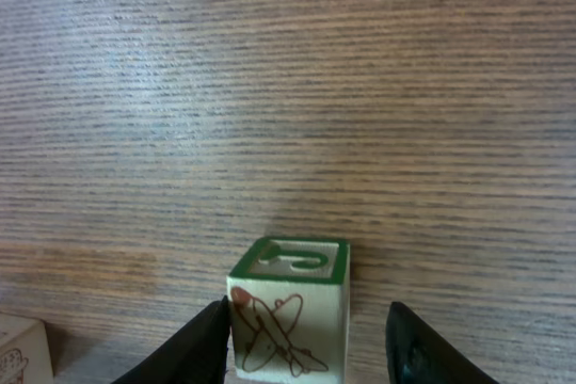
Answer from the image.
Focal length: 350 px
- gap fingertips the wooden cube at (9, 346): 0.12 m
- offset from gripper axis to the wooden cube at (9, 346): left: 0.11 m, then down: 0.04 m
